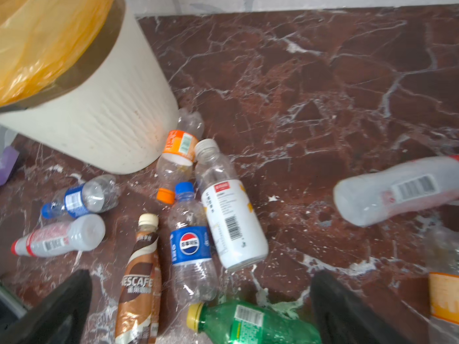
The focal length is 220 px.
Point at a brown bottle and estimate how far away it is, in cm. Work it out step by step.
Position in the image: (140, 297)
Endpoints: (122, 278), (161, 282)
Size in the image = √((161 - 122)² + (282 - 278)²) = 39 px
Real size ≈ 5.6 cm
Depth = focal length · real size / size in the image = 220 · 5.6 / 39 = 31.6 cm
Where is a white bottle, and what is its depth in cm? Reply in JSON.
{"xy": [422, 183], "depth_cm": 25.3}
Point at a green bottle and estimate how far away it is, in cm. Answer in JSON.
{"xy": [239, 326], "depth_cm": 25.4}
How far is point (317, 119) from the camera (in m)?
0.378
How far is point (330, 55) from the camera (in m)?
0.418
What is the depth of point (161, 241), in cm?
38.3
